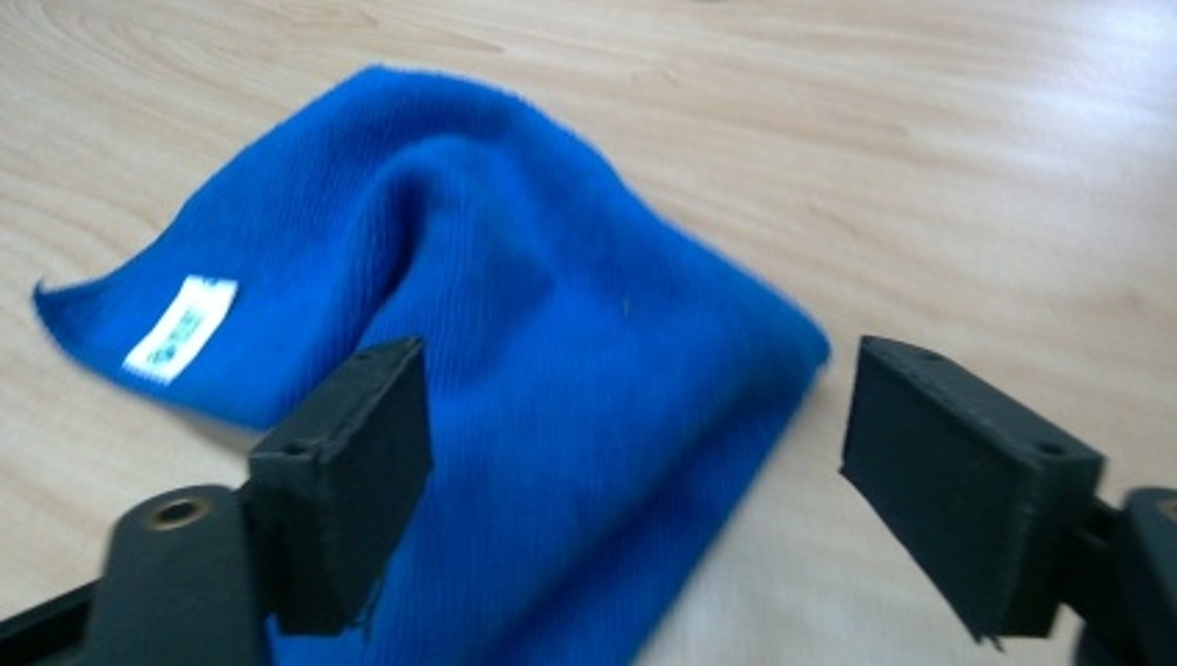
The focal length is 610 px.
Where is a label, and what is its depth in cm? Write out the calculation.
Pixel: (170, 348)
Edge pixels: (145, 376), (219, 282)
Size in pixels = √((219 − 145)² + (376 − 282)²) = 120 px
True size ≈ 3.5 cm
Depth = focal length × true size / size in pixels = 610 × 3.5 / 120 = 17.8 cm
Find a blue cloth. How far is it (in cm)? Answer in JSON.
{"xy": [417, 215], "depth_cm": 18.0}
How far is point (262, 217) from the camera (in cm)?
19.6
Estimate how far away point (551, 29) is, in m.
0.287
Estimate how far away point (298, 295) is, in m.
0.183
